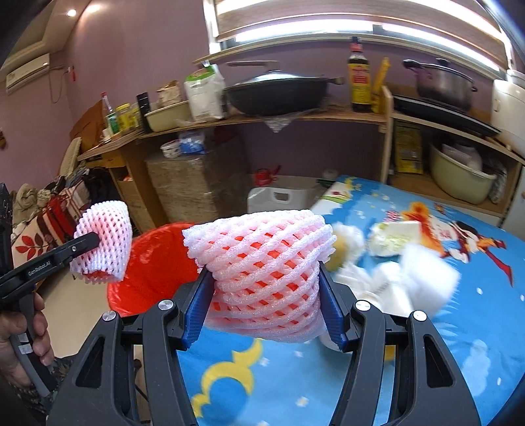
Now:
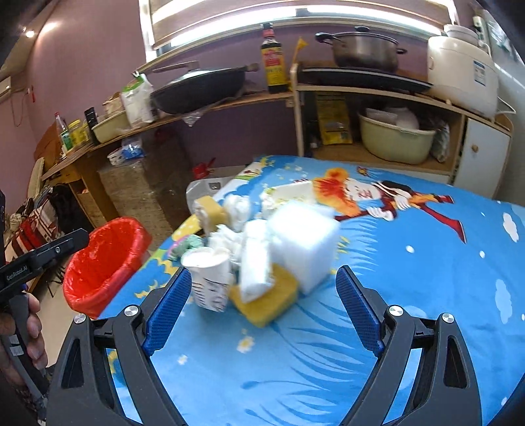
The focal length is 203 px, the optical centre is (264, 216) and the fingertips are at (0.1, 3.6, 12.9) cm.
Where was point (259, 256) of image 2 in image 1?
[404, 301]
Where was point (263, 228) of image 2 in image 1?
[397, 271]
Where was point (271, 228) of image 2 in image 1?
[414, 275]
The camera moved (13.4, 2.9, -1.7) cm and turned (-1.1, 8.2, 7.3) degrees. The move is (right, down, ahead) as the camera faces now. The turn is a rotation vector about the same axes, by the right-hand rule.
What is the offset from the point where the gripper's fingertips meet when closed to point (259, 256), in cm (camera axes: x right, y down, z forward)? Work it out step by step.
Same point in image 1: (404, 301)
Lens distortion: too large to triangulate
Depth by eye ≈ 19.2 cm
Right of the camera = (x - centre x) · depth / focal length = (259 - 264) · 19.2 / 203 = -0.5 cm
Down from the camera = (y - centre y) · depth / focal length = (256 - 216) · 19.2 / 203 = 3.8 cm
From the fingertips = (right, down, depth) - fingertips = (-0.5, 3.8, 19.2) - (0.1, 3.6, 12.9) = (-0.6, 0.2, 6.3) cm
If I closed now, would that point be between the fingertips? no
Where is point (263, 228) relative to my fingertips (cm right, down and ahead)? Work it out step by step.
Same point in image 1: (397, 271)
Lens distortion: too large to triangulate
Depth by eye ≈ 22.4 cm
Right of the camera = (x - centre x) · depth / focal length = (263 - 264) · 22.4 / 203 = -0.1 cm
Down from the camera = (y - centre y) · depth / focal length = (228 - 216) · 22.4 / 203 = 1.3 cm
From the fingertips = (right, down, depth) - fingertips = (-0.1, 1.3, 22.4) - (0.1, 3.6, 12.9) = (-0.2, -2.3, 9.5) cm
If I closed now, would that point be between the fingertips? no
